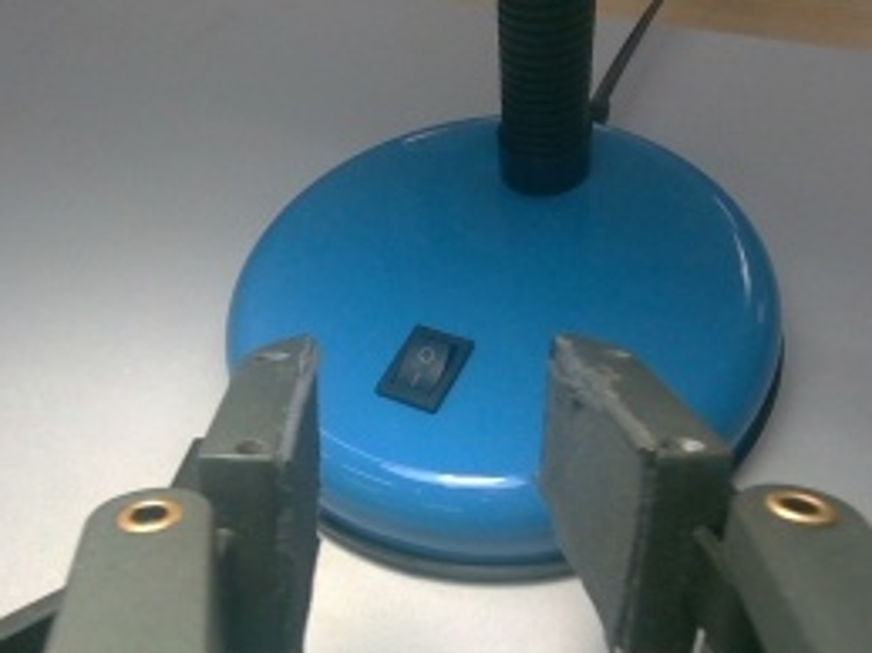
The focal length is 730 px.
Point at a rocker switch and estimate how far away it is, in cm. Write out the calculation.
Position in the image: (425, 365)
Endpoints: (399, 350), (452, 386)
Apparent size = √((452 - 399)² + (386 - 350)²) = 64 px
Real size ≈ 1.6 cm
Depth = focal length · real size / apparent size = 730 · 1.6 / 64 = 18.2 cm
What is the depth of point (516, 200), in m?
0.196
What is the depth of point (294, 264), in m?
0.195
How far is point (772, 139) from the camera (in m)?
0.229
